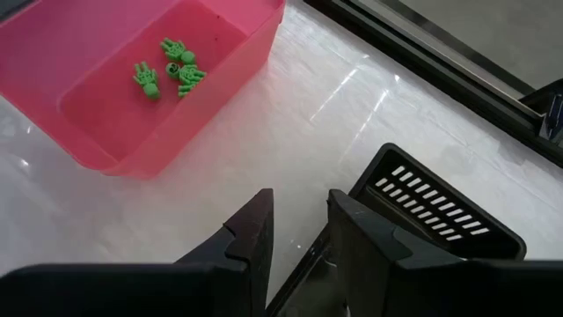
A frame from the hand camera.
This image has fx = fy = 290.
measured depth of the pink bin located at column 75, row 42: 223 millimetres.
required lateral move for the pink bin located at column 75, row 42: Left.
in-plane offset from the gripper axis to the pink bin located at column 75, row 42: 172 millimetres left and 61 millimetres up.
